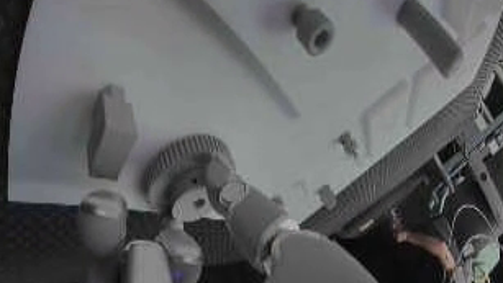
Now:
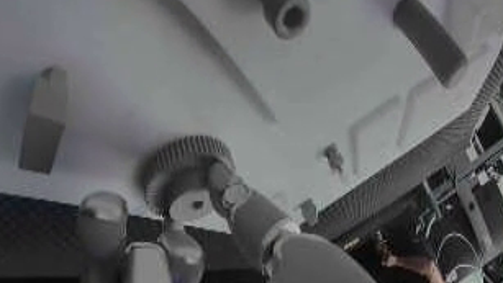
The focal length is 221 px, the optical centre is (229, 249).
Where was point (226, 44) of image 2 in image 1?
[262, 59]
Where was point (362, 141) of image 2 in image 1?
[374, 126]
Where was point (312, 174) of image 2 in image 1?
[328, 160]
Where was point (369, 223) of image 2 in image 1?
[383, 202]
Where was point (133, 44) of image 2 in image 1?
[180, 61]
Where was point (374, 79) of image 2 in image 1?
[382, 70]
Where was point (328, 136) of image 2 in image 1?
[342, 124]
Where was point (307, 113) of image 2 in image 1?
[324, 107]
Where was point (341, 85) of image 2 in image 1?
[354, 79]
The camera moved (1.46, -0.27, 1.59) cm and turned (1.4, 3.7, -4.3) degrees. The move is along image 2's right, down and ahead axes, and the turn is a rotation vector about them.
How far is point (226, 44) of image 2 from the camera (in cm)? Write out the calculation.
Same point in image 1: (262, 59)
Lens distortion: too large to triangulate
Depth ≈ 6.8 cm
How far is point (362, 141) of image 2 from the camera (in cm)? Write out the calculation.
Same point in image 1: (374, 126)
Lens distortion: too large to triangulate
Depth ≈ 17.6 cm
